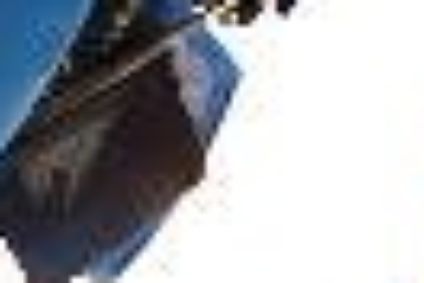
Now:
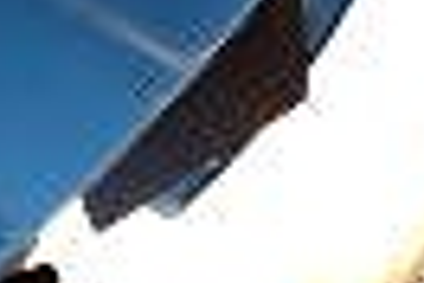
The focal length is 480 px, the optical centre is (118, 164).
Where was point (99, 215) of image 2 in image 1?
out of view
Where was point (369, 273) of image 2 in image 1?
out of view
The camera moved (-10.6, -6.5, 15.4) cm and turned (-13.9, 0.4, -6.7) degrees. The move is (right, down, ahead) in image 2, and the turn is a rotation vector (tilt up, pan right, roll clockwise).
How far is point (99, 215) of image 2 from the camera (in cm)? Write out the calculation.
In image 1: out of view, so can't triangulate
Depth ≈ 52.8 cm
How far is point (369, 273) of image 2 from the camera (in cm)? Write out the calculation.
In image 1: out of view, so can't triangulate
Depth ≈ 278.5 cm
